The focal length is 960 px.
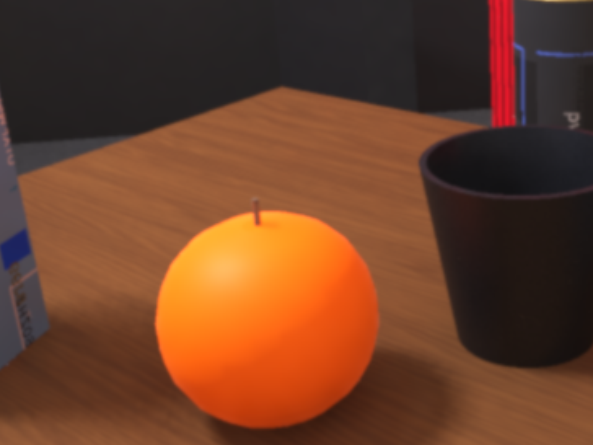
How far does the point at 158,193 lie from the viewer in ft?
1.98

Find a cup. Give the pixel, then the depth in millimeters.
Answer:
(527,245), 350 millimeters

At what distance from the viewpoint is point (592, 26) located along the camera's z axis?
0.47 metres

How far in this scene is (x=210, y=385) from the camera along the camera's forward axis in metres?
0.34

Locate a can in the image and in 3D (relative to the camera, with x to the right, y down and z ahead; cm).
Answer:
(577,52), at (14.4, -8.7, 47.7)

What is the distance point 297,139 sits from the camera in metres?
0.68

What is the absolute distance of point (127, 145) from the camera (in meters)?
0.70
